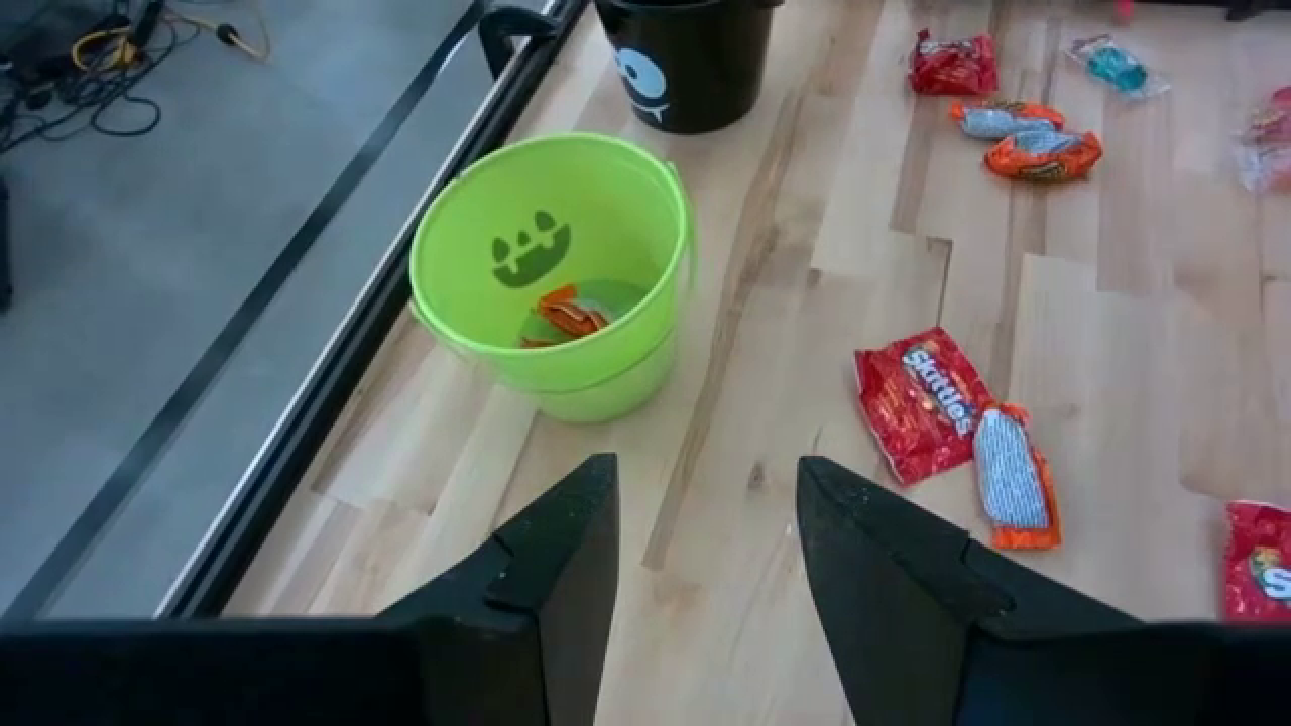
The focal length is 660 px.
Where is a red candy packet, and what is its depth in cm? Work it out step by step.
Pixel: (953, 63)
Opposite edges: (910, 62), (995, 62)
Apparent size = 995 - 910 = 85 px
Real size ≈ 6.6 cm
Depth = focal length × real size / apparent size = 660 × 6.6 / 85 = 51.2 cm
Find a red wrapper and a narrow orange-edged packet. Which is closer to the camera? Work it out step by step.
Red wrapper: pixel (924, 396), depth ≈ 38.0 cm
Narrow orange-edged packet: pixel (1015, 476), depth ≈ 33.8 cm
Depths: 33.8 < 38.0
Closer to the camera: narrow orange-edged packet
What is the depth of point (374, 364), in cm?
45.5
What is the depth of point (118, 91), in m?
2.205
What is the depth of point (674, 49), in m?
0.449
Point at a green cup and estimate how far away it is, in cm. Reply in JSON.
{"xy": [561, 214], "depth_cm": 41.5}
